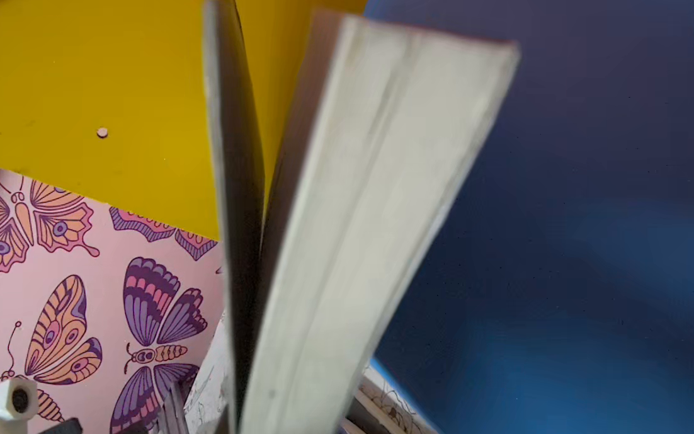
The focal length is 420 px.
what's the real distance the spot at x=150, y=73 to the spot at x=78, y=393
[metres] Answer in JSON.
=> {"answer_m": 0.628}
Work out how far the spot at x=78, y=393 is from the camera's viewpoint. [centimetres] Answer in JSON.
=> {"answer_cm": 64.1}
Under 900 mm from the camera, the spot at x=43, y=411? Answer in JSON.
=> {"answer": true}
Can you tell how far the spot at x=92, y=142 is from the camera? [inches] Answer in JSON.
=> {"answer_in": 8.5}
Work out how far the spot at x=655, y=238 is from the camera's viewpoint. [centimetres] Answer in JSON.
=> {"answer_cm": 13.1}
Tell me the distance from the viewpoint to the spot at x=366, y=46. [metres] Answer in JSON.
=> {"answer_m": 0.047}
